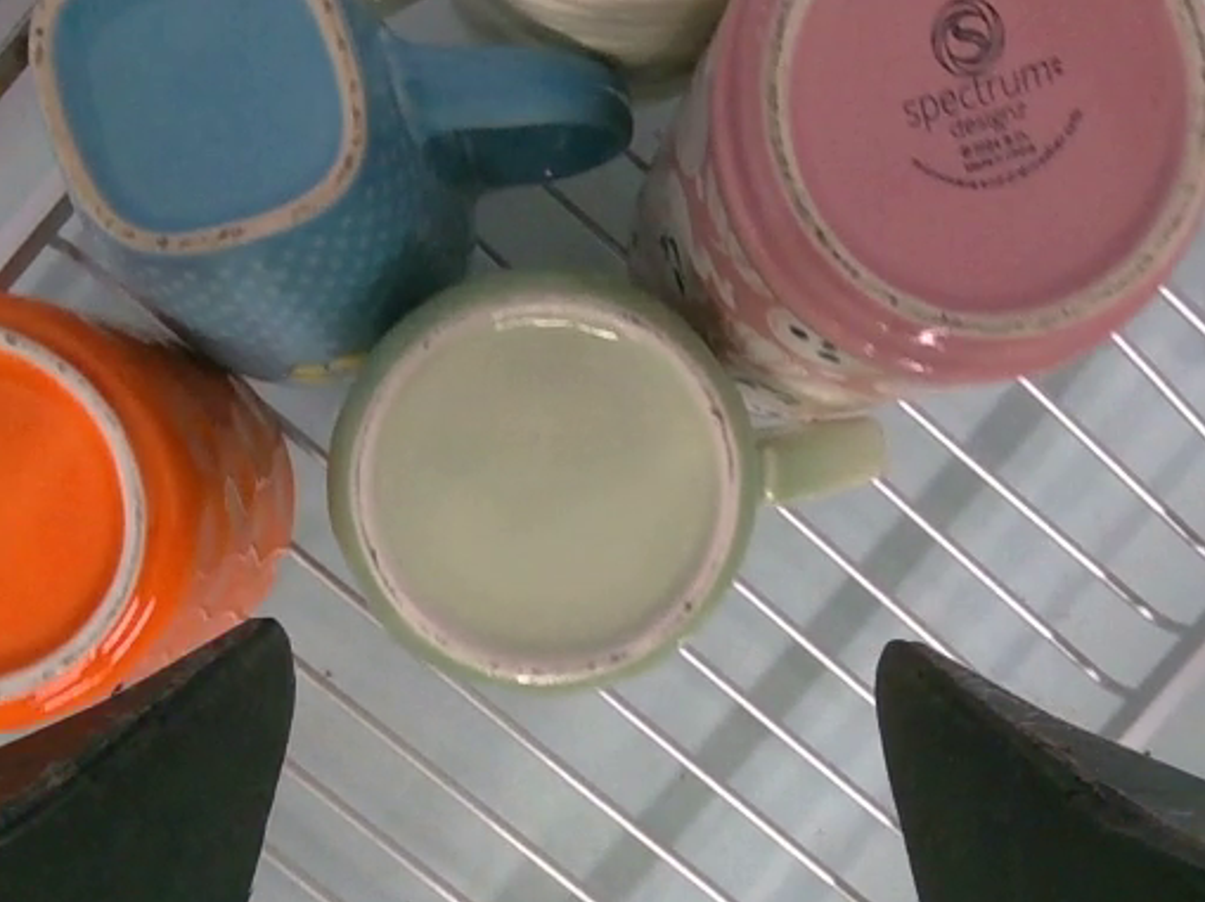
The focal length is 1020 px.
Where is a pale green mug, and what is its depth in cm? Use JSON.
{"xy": [548, 486], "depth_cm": 18.5}
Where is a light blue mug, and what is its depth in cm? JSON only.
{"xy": [233, 140], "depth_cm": 16.2}
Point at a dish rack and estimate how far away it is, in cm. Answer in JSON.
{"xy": [718, 782], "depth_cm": 33.0}
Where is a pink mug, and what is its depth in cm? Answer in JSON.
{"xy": [967, 166], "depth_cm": 16.2}
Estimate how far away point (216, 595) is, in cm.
21.1
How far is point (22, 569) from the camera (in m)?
0.184
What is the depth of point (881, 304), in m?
0.158
